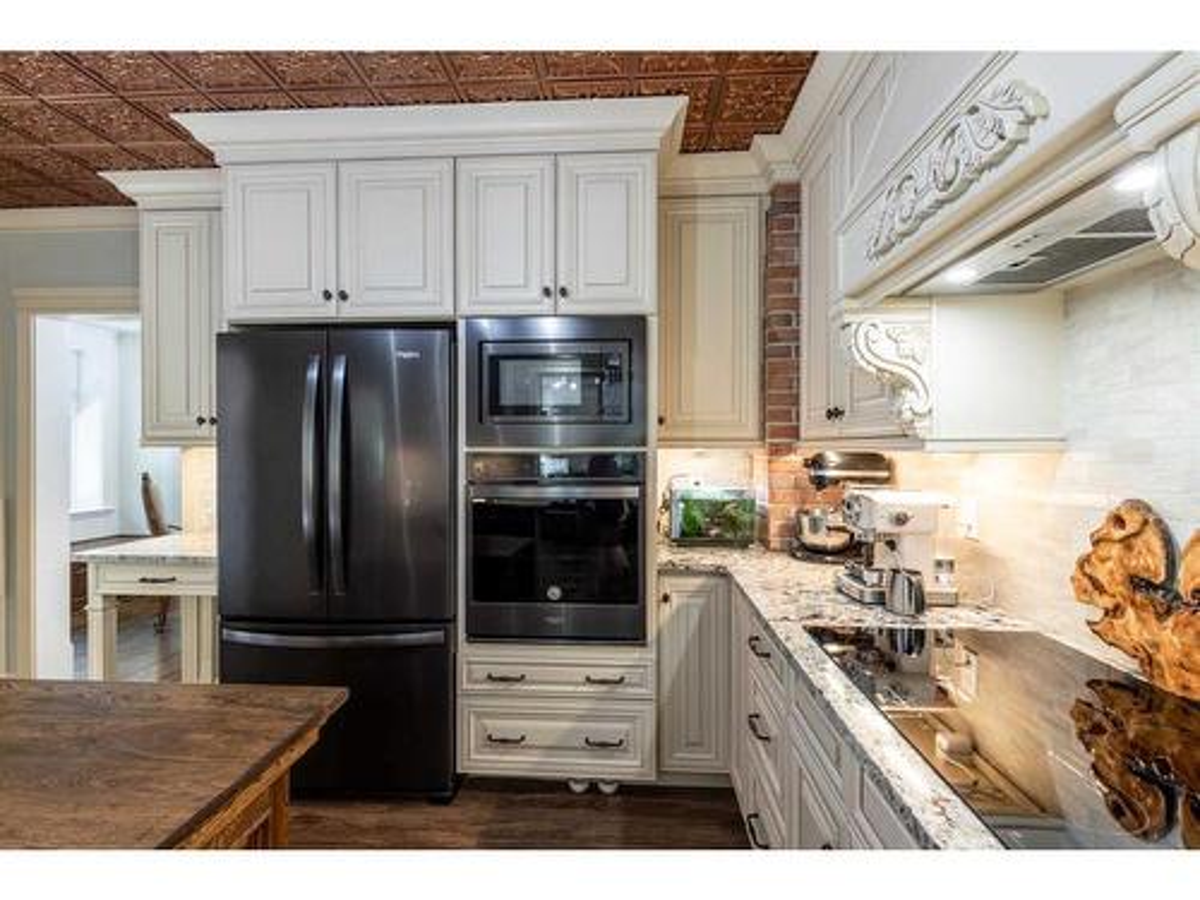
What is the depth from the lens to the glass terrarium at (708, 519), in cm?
270.9
